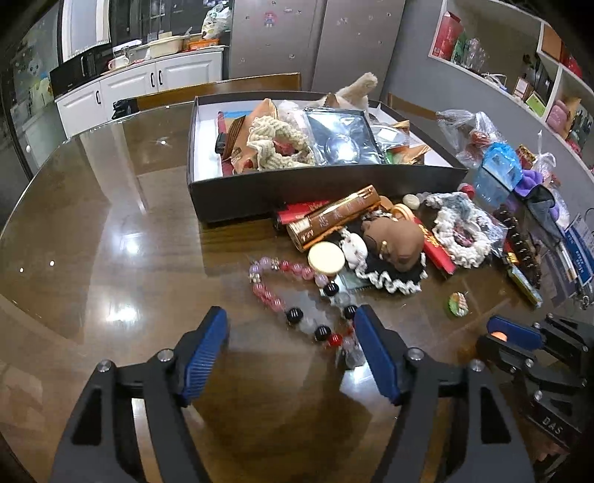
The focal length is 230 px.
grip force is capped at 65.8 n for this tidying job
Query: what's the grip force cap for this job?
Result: 65.8 n
Query: Tell me how far into the scene the black box at (323, 185) sits, measured from the camera.
Result: 168 millimetres, roughly.
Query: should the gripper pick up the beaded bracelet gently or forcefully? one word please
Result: gently
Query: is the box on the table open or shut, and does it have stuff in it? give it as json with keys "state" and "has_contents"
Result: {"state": "open", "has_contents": true}
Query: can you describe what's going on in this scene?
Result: a gripper is reaching over a shiny brown table covered in small items like a beaded bracelet, scrunchies and wrapped snacks. a box full of odds and ends sits behind them. there are white cabinets and a grey fridge in the background, plus shelves on the right.
